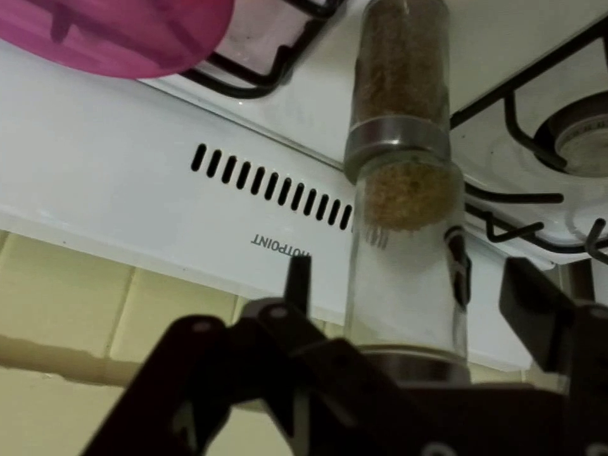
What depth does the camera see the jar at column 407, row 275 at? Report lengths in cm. about 15.9 cm
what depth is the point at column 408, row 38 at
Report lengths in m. about 0.202 m
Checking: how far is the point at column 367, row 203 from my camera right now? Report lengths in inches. about 7.0 in
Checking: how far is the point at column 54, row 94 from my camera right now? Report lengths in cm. about 27.3 cm
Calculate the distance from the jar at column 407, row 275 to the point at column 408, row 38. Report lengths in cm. about 10.9 cm
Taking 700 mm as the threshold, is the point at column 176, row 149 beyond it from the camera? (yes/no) no
